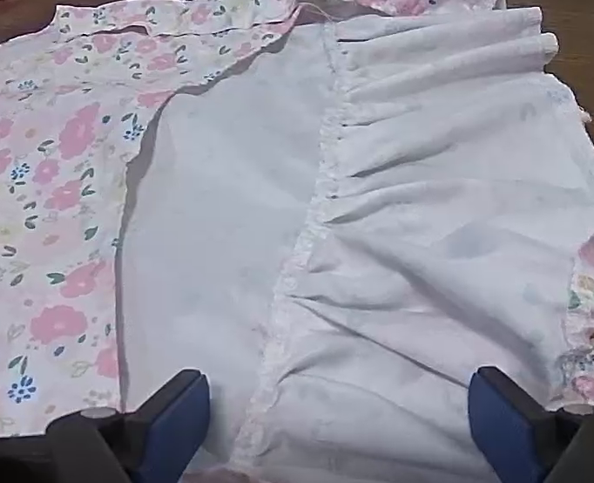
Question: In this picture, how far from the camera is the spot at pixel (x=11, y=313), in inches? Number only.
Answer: 8.0

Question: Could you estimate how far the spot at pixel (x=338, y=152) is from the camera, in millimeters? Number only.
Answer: 245

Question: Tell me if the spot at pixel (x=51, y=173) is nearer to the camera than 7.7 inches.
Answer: no

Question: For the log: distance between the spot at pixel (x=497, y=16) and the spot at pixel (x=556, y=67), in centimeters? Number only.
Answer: 4.0

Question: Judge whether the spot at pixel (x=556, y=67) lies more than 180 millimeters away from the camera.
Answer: yes

